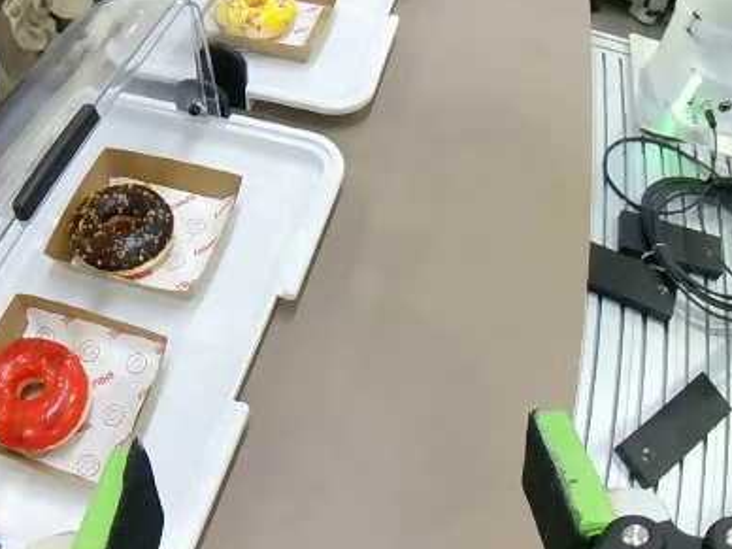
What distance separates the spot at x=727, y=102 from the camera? The depth is 35.8 in.
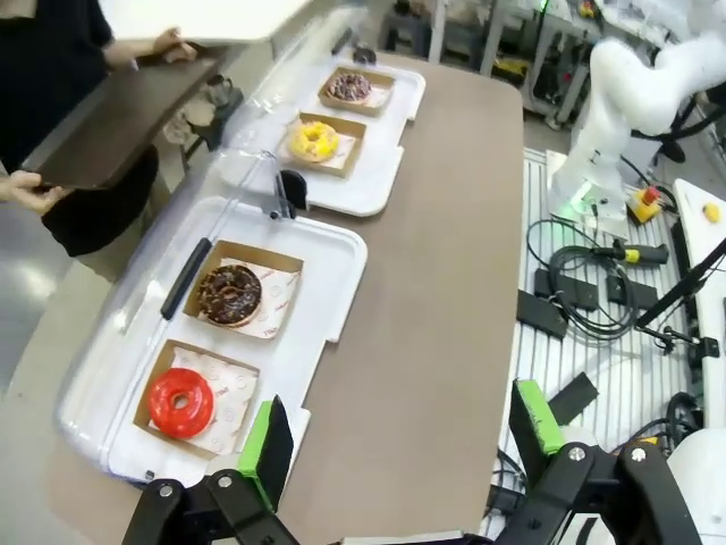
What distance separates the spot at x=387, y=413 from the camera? The depth is 20.6 in.
